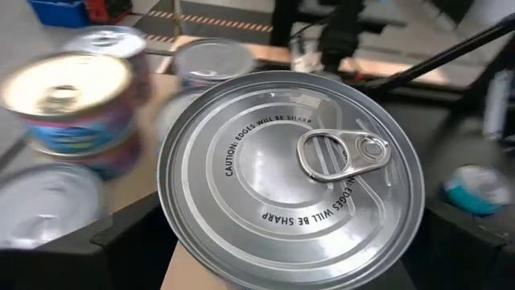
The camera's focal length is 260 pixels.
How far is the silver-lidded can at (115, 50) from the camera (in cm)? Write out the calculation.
Real span ≈ 8.9 cm
Edge pixels: (85, 28), (150, 76)
Span in the image = √((150 - 85)² + (76 - 28)²) = 81 px
Distance from the camera = focal length × real span / span in the image = 260 × 8.9 / 81 = 28.6 cm
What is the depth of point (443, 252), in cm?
7.3
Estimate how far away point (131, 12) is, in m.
2.636
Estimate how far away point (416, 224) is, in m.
0.074
